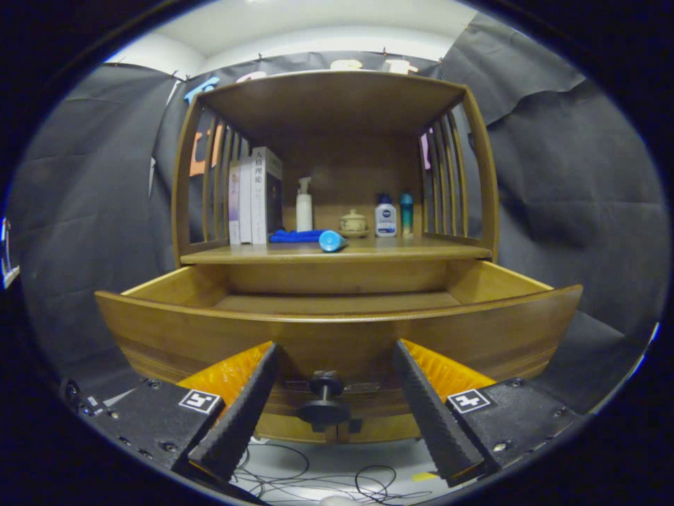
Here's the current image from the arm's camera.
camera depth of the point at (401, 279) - 45 centimeters.
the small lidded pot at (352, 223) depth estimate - 58 centimeters.
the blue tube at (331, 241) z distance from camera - 33 centimeters.
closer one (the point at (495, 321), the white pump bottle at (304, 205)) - The point at (495, 321).
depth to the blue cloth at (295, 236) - 53 centimeters.
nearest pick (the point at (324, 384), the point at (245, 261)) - The point at (324, 384).
